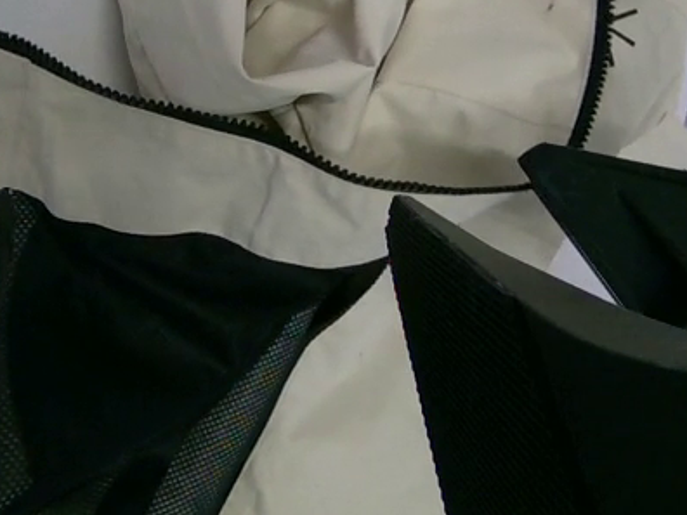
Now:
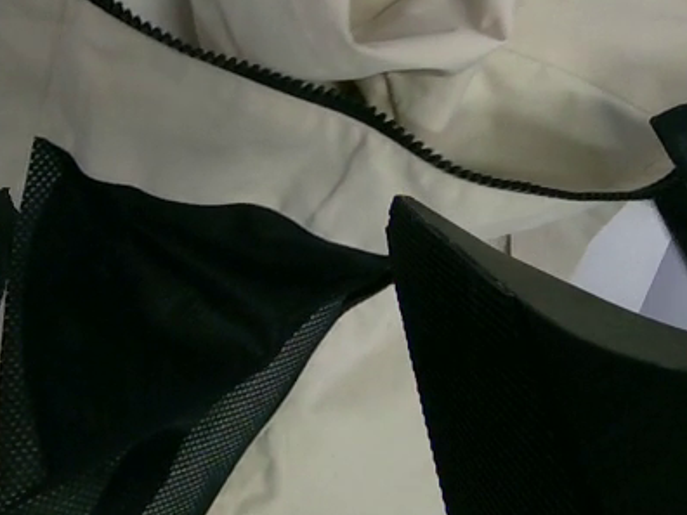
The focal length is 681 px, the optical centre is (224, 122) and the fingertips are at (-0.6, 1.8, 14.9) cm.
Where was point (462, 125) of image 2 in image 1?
[374, 148]
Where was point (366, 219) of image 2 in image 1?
[296, 234]
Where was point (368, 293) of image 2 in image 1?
[335, 314]
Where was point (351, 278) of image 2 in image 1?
[304, 295]
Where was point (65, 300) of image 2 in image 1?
[44, 330]
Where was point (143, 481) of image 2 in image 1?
[130, 506]
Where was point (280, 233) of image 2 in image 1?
[229, 256]
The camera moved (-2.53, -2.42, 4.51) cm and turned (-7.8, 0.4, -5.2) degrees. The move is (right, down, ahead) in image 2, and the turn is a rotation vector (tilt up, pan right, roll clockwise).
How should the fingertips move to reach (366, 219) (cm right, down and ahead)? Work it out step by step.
Same point in image 1: (296, 234)
Lens distortion: small
Without the rotation = (296, 234) rotated by (7.8, -0.4, 5.2) degrees = (284, 146)
Disparity in x = 284 - 366 = -82 px
Pixels from centre = 284 - 224 = 60 px
Depth = (focal length * move right - pixels from centre * move ahead) / disparity = (681 * (-2.53) - 60 * 4.51) / (-82) = (-1722.93 - 270.6) / (-82) = -1993.53 / (-82) = 24.3 cm
Right of the camera = (x - centre x) * depth / focal length = (366 - 224) * 24.3 / 681 = 5.1 cm
Down from the camera = (y - centre y) * depth / focal length = (219 - 122) * 24.3 / 681 = 3.5 cm
From the fingertips = (right, down, depth) - fingertips = (5.1, 3.5, 24.3) - (-0.6, 1.8, 14.9) = (5.7, 1.7, 9.4) cm
Would the fingertips close on that exact spot? no
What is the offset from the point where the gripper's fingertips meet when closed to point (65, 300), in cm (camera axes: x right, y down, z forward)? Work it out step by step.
Same point in image 1: (44, 330)
Lens distortion: small
Without the rotation = (44, 330) rotated by (7.8, -0.4, 5.2) degrees = (31, 216)
Disparity in y = 216 - 300 = -84 px
Pixels from centre = 216 - 122 = 94 px
Depth = (focal length * move down - pixels from centre * move ahead) / disparity = (681 * (-2.42) - 94 * 4.51) / (-84) = (-1648.02 - 423.94) / (-84) = -2071.96 / (-84) = 24.7 cm
Right of the camera = (x - centre x) * depth / focal length = (65 - 224) * 24.7 / 681 = -5.8 cm
Down from the camera = (y - centre y) * depth / focal length = (300 - 122) * 24.7 / 681 = 6.5 cm
From the fingertips = (right, down, depth) - fingertips = (-5.8, 6.5, 24.7) - (-0.6, 1.8, 14.9) = (-5.2, 4.7, 9.8) cm
Would the fingertips close on that exact spot? no
